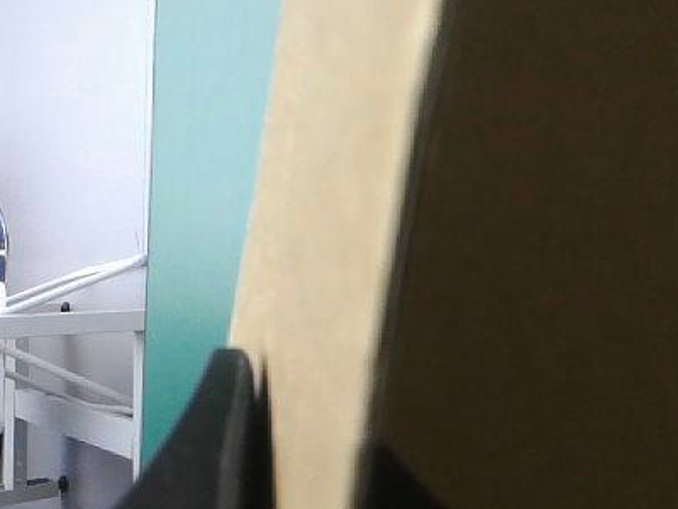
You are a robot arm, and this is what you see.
What's the camera depth reading for point (x=66, y=151)? Give it in cm.
About 263 centimetres.
Report the point-to-point distance between point (x=217, y=340) and point (x=43, y=406). Give it in cm.
Roughly 213 centimetres.
Seen from the camera, which is farther off, point (x=241, y=46) or point (x=285, y=365)?
The farther one is point (x=241, y=46).
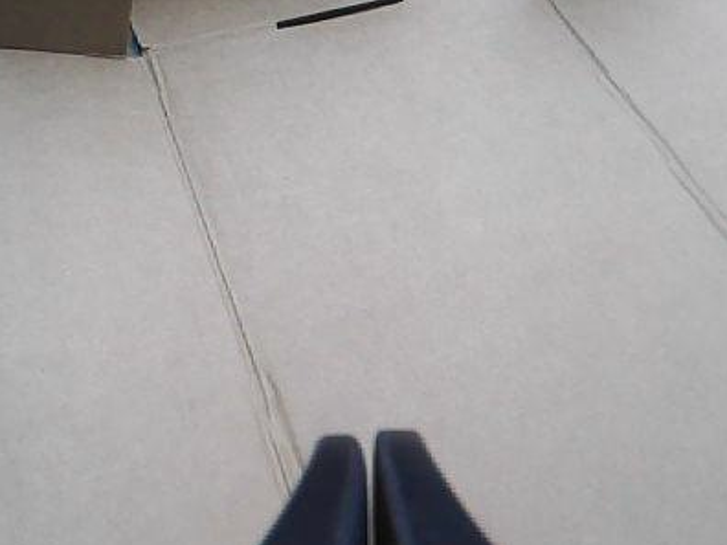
What's the camera depth reading for the box at (x=478, y=233)? Give it in cm.
About 33 centimetres.
Report the point-to-point distance between point (x=404, y=232) and the box at (x=478, y=233). Give it in cm.
Roughly 3 centimetres.
Seen from the camera, which is farther off, point (x=575, y=21) or point (x=595, y=250)?
The farther one is point (x=575, y=21).
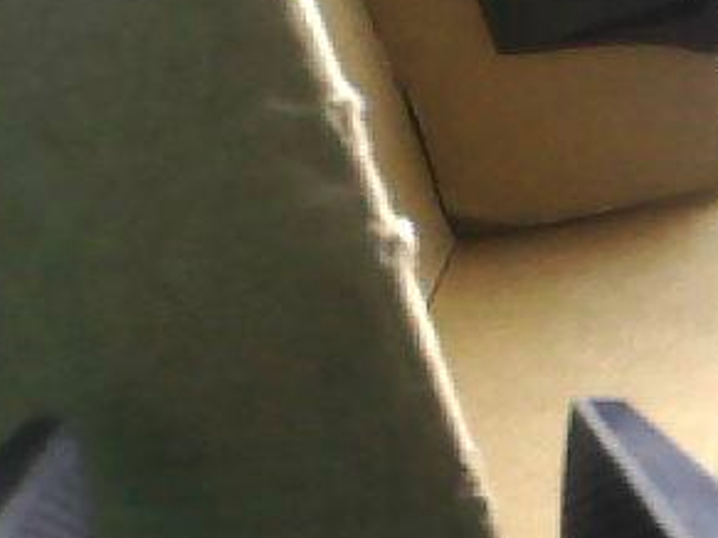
What's the camera depth reading for the tray at (x=99, y=191)? Give it in cm.
About 11 centimetres.
Report the point-to-point distance between point (x=30, y=524) and point (x=85, y=171). Give it in cm.
Roughly 3 centimetres.
